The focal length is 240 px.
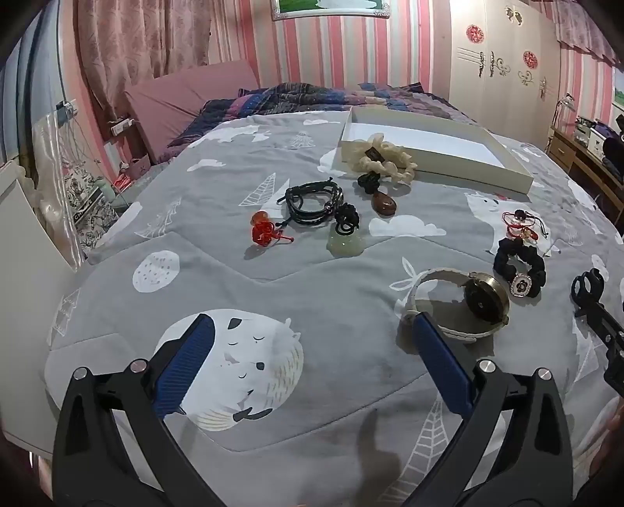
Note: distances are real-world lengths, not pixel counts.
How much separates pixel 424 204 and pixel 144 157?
1.551 m

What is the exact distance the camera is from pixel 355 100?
151.2cm

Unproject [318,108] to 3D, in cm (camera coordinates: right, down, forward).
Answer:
(4.7, -96.8, 145.8)

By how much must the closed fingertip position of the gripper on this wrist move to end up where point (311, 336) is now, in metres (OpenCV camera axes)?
(0.000, 0.025, 0.027)

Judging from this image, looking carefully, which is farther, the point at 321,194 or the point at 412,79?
the point at 412,79

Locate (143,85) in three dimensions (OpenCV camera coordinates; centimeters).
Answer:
(-110.2, -107.0, 100.5)

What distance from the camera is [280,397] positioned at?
12.8cm

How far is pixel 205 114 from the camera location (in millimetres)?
1452

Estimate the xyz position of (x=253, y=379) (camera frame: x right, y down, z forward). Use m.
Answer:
(-0.038, 0.085, 0.137)

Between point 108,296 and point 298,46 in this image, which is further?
point 298,46

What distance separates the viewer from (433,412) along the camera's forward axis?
0.109 metres

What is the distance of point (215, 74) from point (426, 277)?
98.27 inches

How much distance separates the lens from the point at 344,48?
207.3cm

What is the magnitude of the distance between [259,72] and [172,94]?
1.631 meters

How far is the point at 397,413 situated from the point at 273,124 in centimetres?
56.2

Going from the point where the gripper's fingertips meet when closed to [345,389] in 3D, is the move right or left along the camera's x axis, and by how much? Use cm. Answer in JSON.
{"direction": "right", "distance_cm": 2.1}

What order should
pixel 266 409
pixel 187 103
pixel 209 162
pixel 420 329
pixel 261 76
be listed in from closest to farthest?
pixel 420 329 < pixel 266 409 < pixel 209 162 < pixel 187 103 < pixel 261 76

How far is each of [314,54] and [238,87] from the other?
1007mm

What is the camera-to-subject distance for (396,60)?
2.062m

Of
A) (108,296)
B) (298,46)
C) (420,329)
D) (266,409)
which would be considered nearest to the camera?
(420,329)

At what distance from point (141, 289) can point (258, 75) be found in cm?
321.6

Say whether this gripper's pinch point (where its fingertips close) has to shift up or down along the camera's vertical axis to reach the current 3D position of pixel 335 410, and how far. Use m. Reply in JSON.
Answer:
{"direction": "down", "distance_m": 0.061}

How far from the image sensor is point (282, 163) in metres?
0.339

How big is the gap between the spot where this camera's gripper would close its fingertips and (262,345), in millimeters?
52

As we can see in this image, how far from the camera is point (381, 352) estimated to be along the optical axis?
0.144m

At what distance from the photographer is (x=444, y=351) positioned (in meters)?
0.077

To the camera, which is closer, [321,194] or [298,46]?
[321,194]
